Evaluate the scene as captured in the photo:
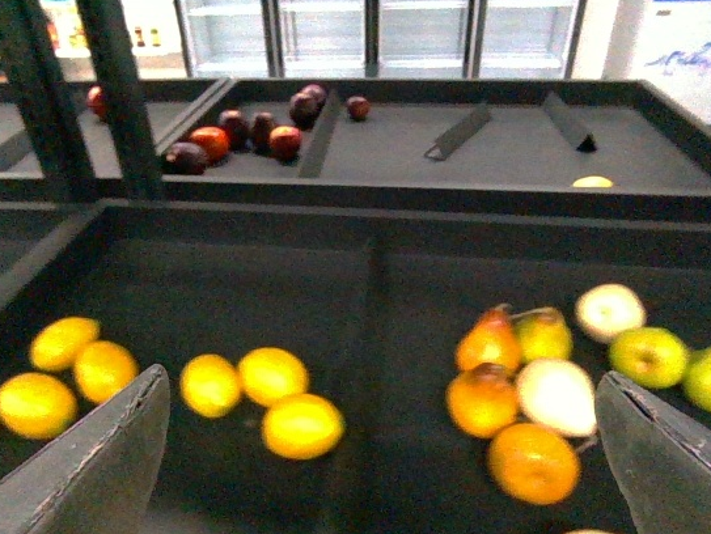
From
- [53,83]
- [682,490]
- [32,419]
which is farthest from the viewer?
[53,83]

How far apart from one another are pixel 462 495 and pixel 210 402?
0.943ft

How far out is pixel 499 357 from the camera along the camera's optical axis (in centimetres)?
60.6

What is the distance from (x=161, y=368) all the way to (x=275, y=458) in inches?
19.58

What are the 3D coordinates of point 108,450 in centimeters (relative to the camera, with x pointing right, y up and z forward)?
(-3.6, -2.7, 7.5)

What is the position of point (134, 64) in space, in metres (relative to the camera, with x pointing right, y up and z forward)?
(-0.362, 0.331, 0.839)

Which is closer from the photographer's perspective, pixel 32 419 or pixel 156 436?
pixel 156 436

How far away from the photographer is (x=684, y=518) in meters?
0.079

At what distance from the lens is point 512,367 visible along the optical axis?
60.8 cm

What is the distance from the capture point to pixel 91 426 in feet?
0.253

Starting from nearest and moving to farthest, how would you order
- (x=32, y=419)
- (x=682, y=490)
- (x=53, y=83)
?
(x=682, y=490) < (x=32, y=419) < (x=53, y=83)

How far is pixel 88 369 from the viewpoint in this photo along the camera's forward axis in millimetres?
592

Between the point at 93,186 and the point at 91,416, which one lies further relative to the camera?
the point at 93,186

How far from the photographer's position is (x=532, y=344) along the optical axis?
2.057ft

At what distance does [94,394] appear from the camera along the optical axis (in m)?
0.587

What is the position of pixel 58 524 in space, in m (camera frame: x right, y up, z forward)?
(-0.038, -0.033, 0.064)

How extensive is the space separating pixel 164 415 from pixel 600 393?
0.272 feet

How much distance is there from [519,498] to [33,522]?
516 mm

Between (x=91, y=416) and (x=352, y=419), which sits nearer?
(x=91, y=416)

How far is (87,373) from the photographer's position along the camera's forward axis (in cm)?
59.0

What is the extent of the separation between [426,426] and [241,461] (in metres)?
0.207

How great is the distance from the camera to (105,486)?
0.074 meters

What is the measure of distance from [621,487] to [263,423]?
538 millimetres
